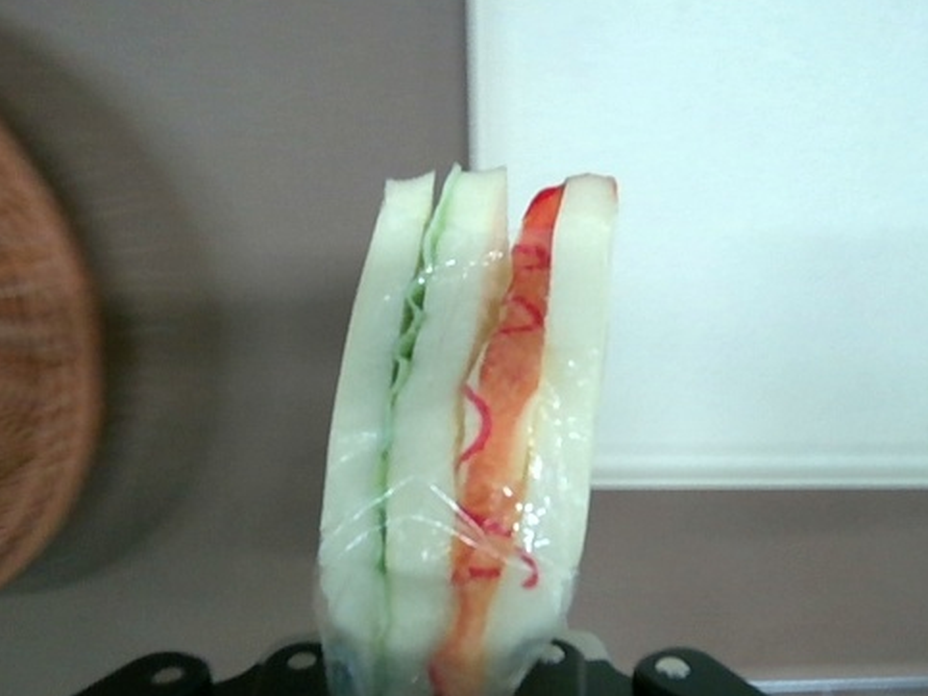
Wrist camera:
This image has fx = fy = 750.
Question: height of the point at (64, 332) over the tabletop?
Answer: roughly 6.0 centimetres

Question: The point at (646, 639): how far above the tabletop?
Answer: roughly 0.0 centimetres

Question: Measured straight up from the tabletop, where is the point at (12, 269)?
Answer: roughly 1.7 centimetres

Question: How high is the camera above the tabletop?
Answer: roughly 35.7 centimetres

